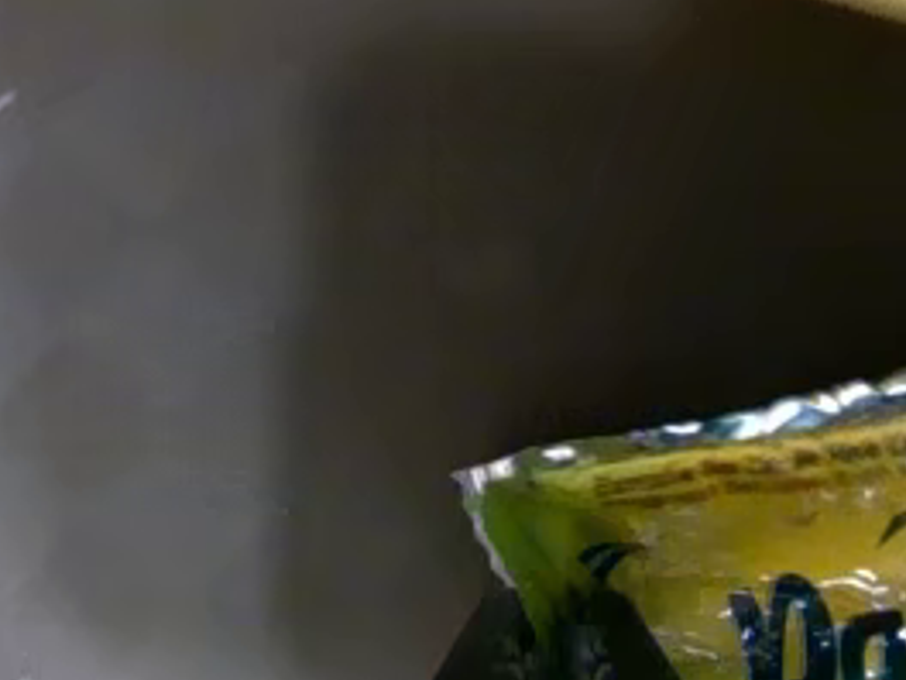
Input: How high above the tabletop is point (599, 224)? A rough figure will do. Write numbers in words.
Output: zero centimetres
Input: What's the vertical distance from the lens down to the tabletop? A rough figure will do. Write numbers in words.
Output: ten centimetres
